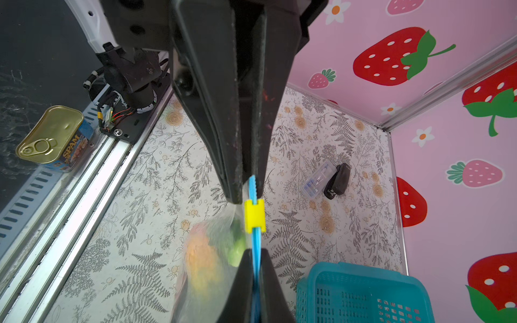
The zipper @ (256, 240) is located 0.8 inches from the end effector's fingertips.
